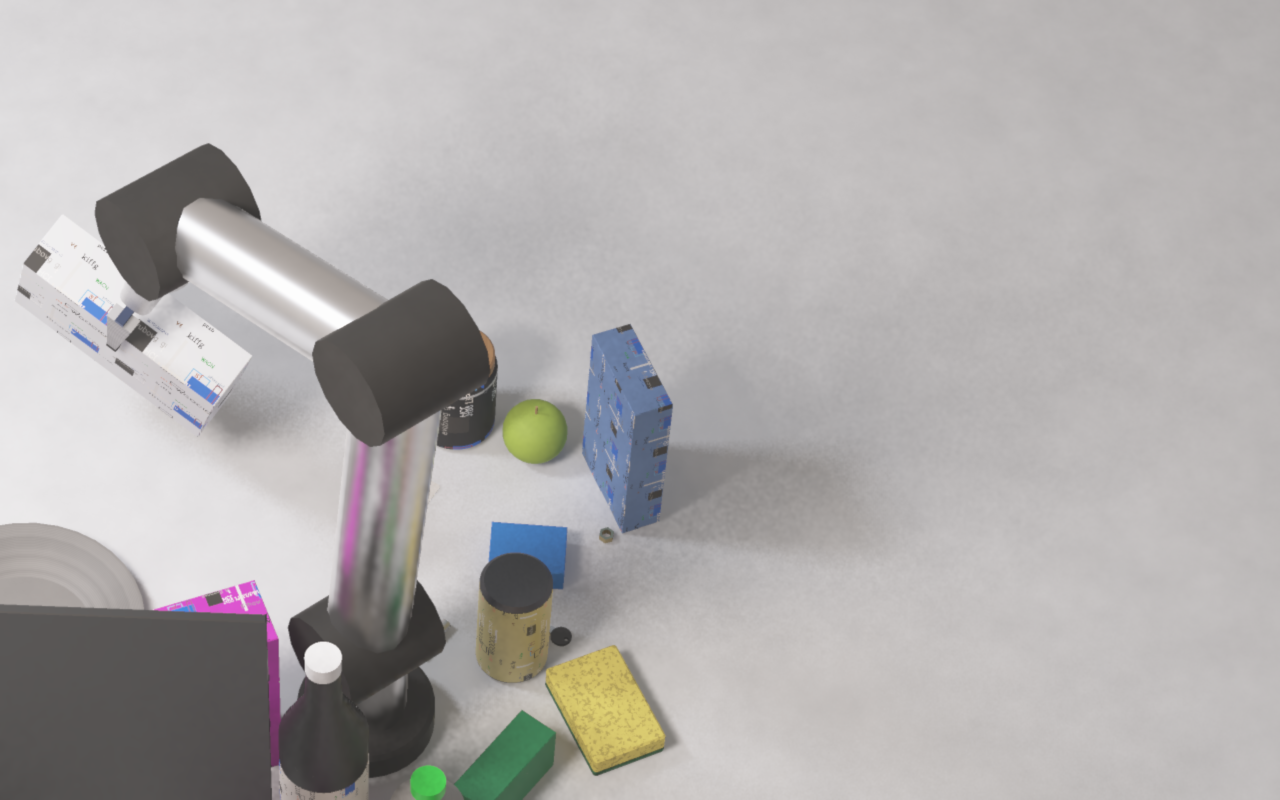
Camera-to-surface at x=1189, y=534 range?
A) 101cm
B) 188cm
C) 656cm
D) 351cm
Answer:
D)
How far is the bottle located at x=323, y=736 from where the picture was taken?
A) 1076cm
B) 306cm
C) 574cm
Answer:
B)
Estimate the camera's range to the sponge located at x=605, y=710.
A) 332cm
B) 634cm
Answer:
A)
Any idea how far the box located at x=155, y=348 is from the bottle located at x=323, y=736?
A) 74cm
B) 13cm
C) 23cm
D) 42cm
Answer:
D)
